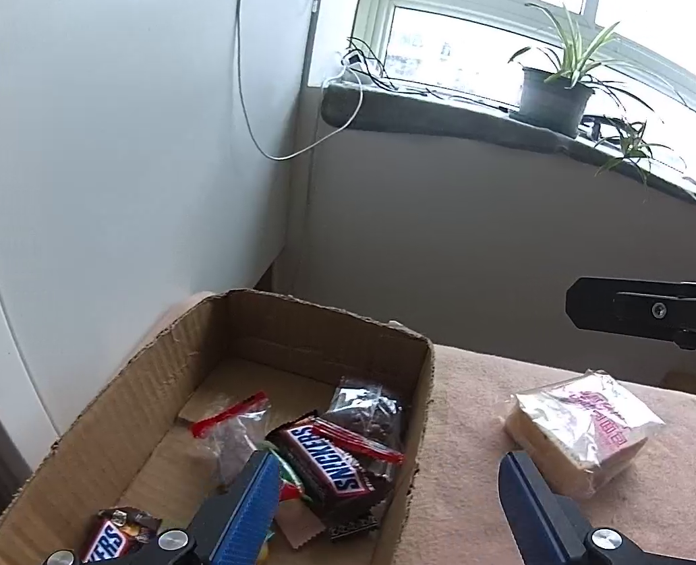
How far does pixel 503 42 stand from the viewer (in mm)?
1221

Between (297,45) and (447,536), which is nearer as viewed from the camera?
(447,536)

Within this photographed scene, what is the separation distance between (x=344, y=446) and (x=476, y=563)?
0.106 meters

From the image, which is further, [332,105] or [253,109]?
[332,105]

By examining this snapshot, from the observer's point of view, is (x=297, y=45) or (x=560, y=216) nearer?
(x=297, y=45)

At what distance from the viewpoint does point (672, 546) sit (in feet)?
0.607

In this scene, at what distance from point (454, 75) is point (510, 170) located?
83.1 cm

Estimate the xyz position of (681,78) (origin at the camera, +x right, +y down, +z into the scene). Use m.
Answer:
(1.215, -0.862, 1.060)

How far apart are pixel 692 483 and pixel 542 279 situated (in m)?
0.564

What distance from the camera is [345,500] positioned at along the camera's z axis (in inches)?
7.67

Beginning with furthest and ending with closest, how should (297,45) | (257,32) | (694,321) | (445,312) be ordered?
(445,312) > (297,45) > (257,32) > (694,321)

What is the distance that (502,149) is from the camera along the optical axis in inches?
26.41

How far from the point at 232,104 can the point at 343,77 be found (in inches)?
18.15

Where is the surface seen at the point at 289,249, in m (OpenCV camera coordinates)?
(-0.118, -0.069, 0.832)

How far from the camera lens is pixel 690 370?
31.20 inches

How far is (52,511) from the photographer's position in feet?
0.482

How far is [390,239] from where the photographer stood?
78.6 centimetres

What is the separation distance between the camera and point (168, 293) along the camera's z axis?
1.301ft

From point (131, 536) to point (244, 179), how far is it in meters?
0.468

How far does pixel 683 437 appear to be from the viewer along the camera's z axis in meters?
0.285

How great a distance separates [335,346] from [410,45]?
1.355m

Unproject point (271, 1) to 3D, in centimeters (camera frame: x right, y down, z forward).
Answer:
(-10.9, -37.6, 45.0)

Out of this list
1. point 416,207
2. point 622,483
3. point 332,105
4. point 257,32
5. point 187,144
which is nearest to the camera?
point 622,483
